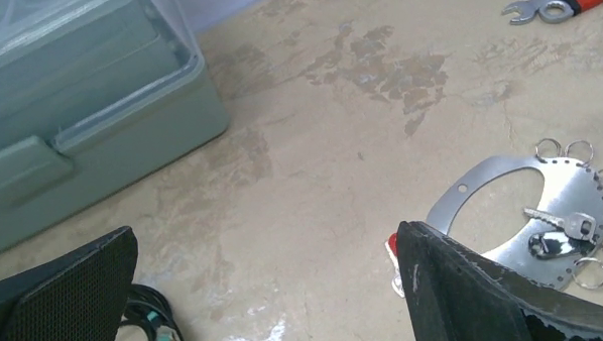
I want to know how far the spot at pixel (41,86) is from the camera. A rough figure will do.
The spot at pixel (41,86) has a depth from the camera of 0.38 metres.
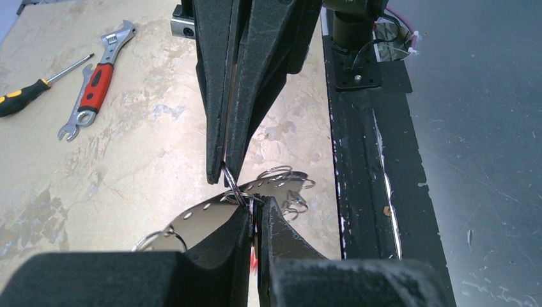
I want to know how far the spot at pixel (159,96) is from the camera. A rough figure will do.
The spot at pixel (159,96) has a depth from the camera of 0.47 metres.
